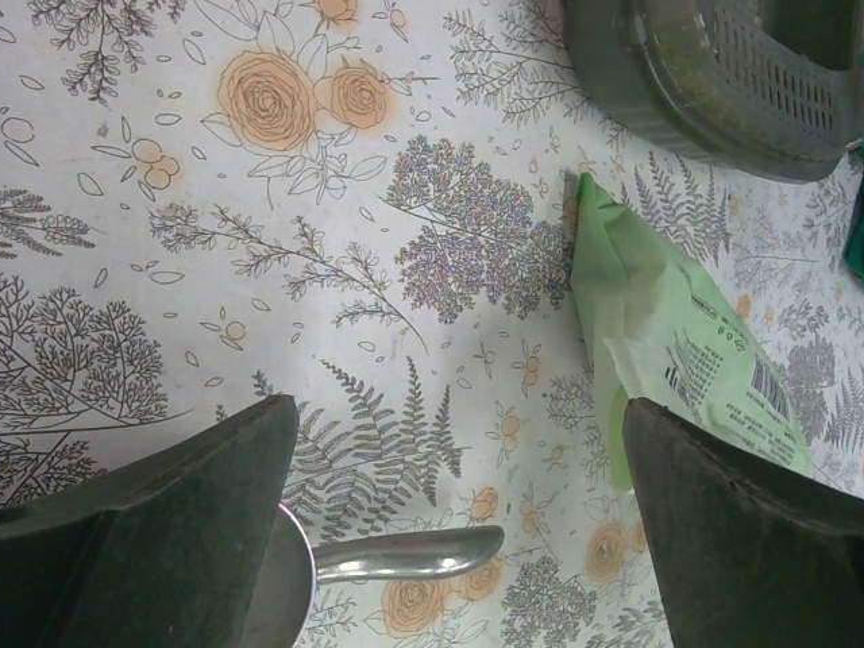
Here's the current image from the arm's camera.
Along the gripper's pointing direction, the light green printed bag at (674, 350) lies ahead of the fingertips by 0.11 meters.
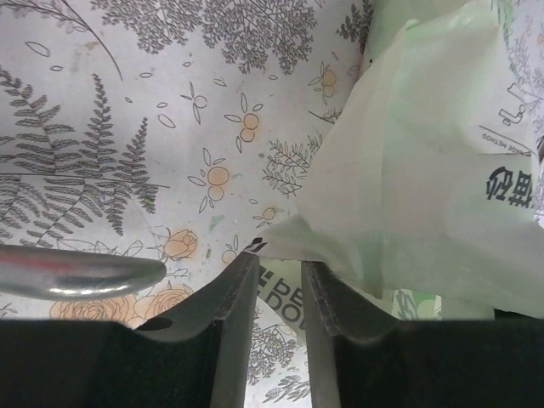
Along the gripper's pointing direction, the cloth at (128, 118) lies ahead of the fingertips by 0.06 meters.
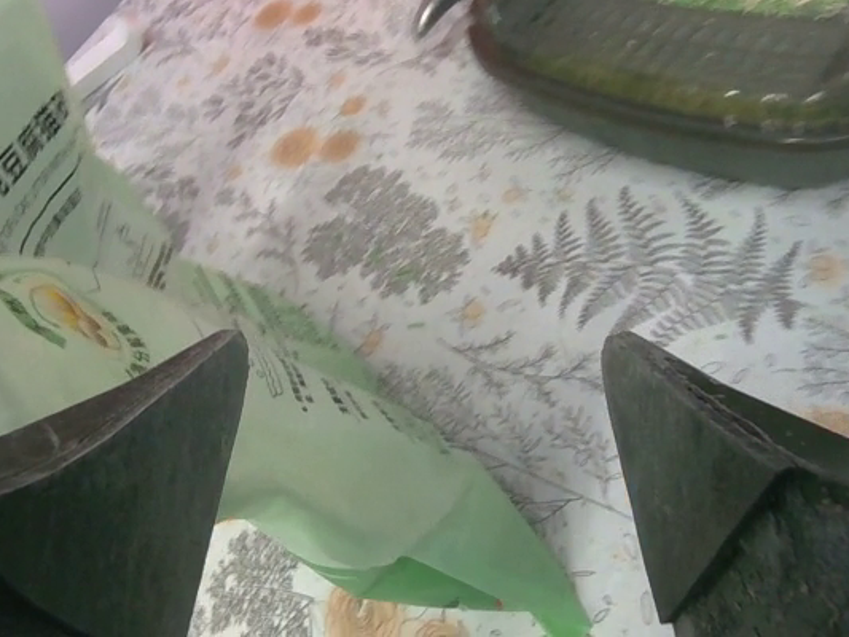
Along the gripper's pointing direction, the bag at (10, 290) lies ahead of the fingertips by 0.04 meters.
